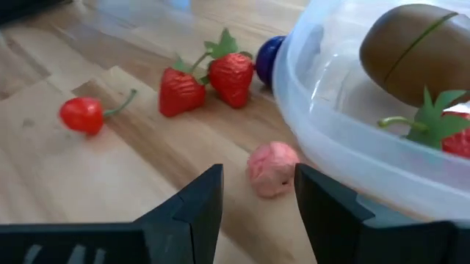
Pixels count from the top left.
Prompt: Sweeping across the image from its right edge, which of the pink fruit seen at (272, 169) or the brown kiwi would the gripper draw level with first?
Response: the brown kiwi

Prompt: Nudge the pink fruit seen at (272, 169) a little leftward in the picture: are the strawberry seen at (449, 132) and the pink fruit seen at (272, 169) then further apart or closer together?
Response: further apart

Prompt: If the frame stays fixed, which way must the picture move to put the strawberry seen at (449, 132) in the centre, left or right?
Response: left

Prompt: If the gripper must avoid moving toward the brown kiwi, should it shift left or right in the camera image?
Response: left

